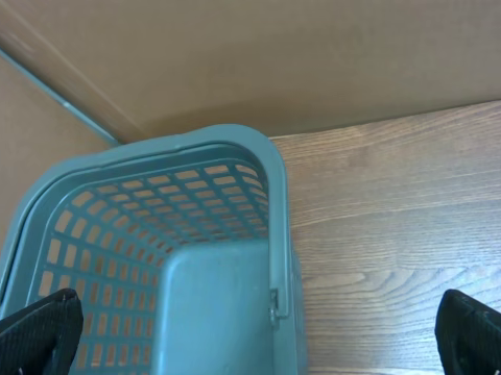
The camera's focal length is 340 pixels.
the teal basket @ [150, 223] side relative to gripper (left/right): Left.
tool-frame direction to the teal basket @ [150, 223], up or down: Down.
